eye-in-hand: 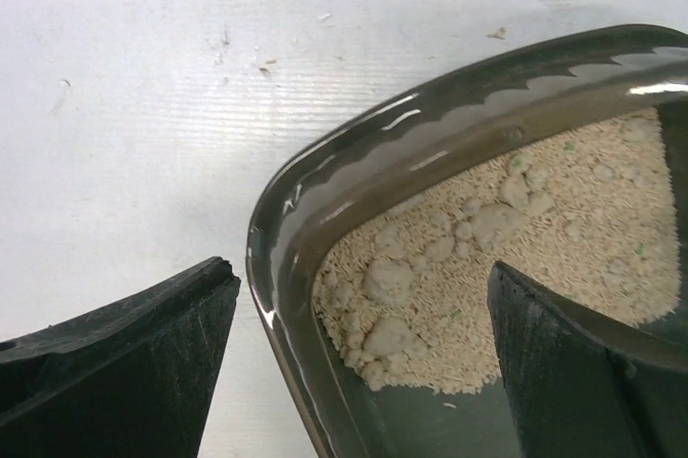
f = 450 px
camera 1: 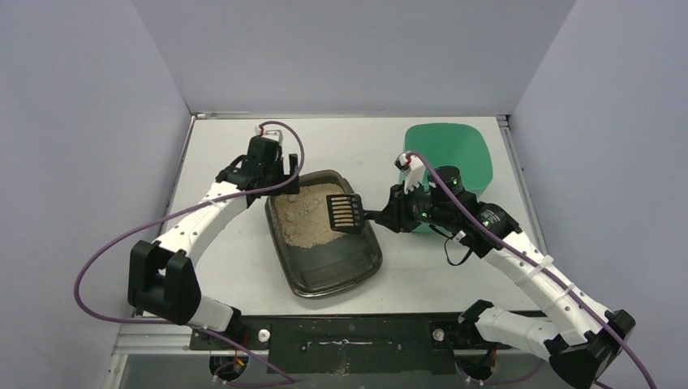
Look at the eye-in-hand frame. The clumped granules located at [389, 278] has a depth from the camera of 25 cm.
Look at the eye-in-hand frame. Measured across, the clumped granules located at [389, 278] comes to 3 cm.
